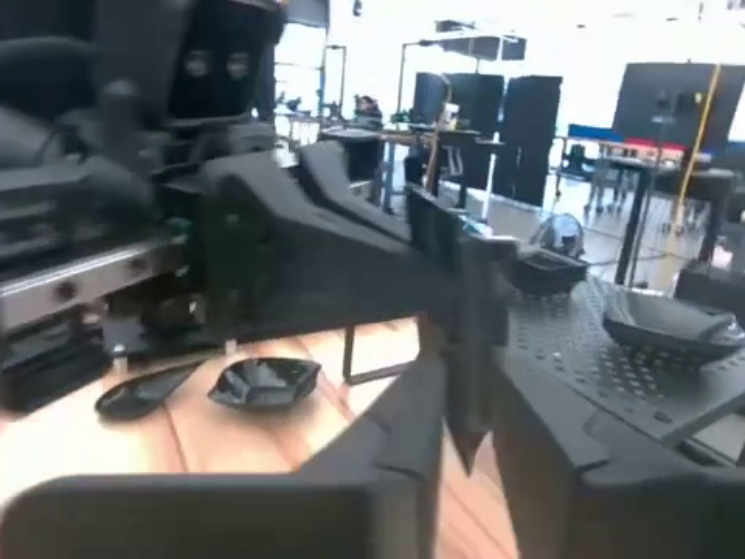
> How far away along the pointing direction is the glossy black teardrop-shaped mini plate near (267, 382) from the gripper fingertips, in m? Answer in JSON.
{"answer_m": 0.303}
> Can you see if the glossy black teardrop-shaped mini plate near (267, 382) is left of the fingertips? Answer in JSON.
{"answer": true}
